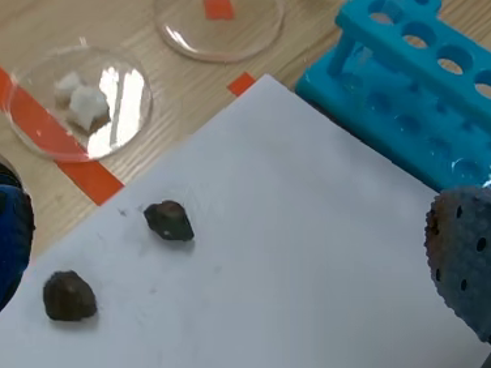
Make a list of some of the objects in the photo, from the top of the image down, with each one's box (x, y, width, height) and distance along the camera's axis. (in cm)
- clear petri dish: [3, 43, 150, 119]; 32.3 cm
- white stone: [55, 70, 29, 30]; 31.8 cm
- orange tape strip: [227, 72, 29, 25]; 33.8 cm
- white stone: [69, 85, 39, 47]; 31.2 cm
- dark rock: [144, 200, 51, 41]; 27.4 cm
- dark rock: [43, 270, 55, 52]; 25.6 cm

